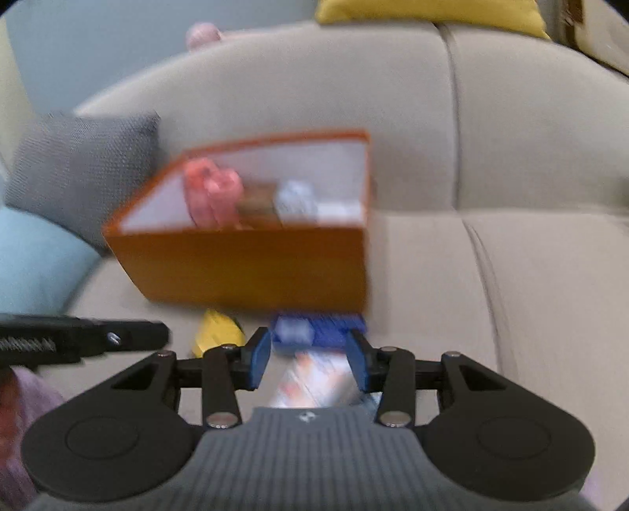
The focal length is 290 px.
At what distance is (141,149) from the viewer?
1.227 feet

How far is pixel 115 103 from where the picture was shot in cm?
38.3

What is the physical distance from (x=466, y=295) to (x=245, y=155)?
348mm

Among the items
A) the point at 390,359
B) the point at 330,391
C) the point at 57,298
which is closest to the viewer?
the point at 390,359

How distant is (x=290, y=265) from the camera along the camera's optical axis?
0.866 feet

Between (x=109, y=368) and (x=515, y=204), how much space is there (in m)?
0.65

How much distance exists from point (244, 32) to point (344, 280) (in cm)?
51.3

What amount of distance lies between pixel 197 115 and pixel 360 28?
28.3 centimetres

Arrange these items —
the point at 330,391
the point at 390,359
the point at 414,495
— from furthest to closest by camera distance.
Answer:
the point at 330,391 → the point at 390,359 → the point at 414,495

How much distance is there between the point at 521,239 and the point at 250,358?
0.40 meters

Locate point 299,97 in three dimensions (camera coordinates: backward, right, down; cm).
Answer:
(-37.1, -1.7, -24.3)

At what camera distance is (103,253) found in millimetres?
435

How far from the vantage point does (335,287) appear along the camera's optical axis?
0.28 m

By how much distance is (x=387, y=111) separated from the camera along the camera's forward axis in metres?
0.37

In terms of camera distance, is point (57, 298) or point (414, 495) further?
point (57, 298)

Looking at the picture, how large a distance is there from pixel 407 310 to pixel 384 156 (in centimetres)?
22.9

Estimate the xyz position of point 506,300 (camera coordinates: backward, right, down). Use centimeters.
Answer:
(-28.6, 22.5, 3.7)

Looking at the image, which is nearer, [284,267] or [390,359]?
[390,359]

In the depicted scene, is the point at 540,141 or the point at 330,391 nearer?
the point at 330,391

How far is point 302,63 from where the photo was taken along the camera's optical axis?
1.145ft

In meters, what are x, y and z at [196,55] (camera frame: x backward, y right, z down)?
(-0.359, -0.185, -0.343)

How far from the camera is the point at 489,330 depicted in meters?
0.27

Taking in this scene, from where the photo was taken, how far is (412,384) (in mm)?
73
